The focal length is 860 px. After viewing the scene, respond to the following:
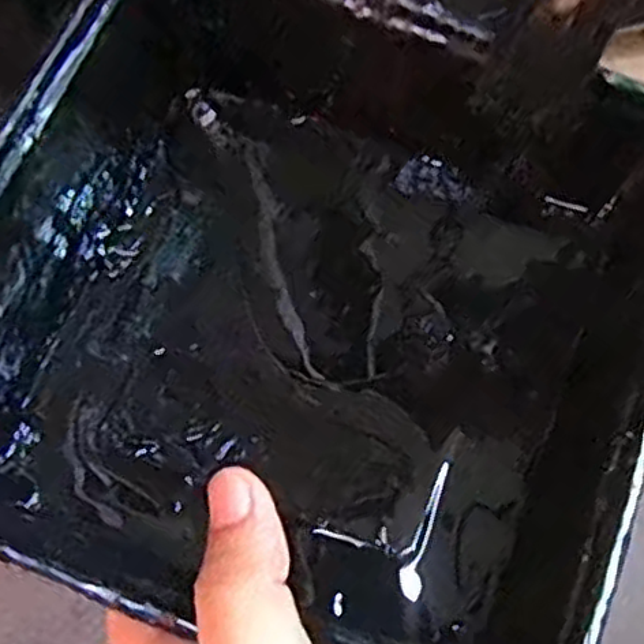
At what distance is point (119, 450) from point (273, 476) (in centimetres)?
5.0

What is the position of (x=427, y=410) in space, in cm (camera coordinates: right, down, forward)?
(3.7, 3.1, 29.5)

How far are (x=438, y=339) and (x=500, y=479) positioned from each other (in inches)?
2.11

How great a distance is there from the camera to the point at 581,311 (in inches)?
11.90

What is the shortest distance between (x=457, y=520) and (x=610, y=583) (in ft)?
0.248

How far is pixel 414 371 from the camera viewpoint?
11.81 inches

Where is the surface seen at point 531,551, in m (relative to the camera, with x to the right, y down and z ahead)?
(0.069, 0.076, 0.272)

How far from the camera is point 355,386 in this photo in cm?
29.9

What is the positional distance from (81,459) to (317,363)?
8.4 cm

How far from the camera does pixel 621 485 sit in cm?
22.1

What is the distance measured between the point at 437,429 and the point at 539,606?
0.068 metres

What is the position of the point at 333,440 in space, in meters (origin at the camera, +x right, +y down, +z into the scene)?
(0.004, 0.041, 0.291)

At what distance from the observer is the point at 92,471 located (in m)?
0.276

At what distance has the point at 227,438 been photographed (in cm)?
28.6

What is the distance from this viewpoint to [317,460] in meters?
0.287

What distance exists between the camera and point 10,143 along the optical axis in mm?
251

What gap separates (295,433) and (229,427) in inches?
0.86

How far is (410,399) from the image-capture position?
297mm
